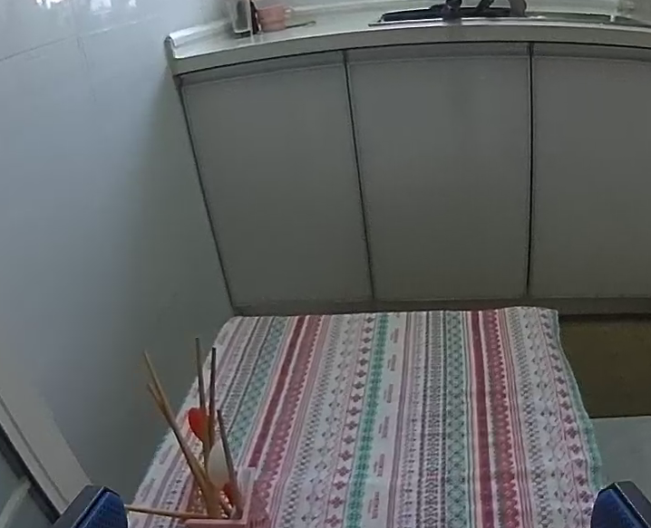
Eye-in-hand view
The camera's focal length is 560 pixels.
Please report the distance between the lens and point 48,33.
81.1 centimeters
How far away does point 421,102 sit from the point where this was shot?
121.1 centimeters
Which is at a greater distance from the camera, point 590,82 or point 279,469?
point 590,82
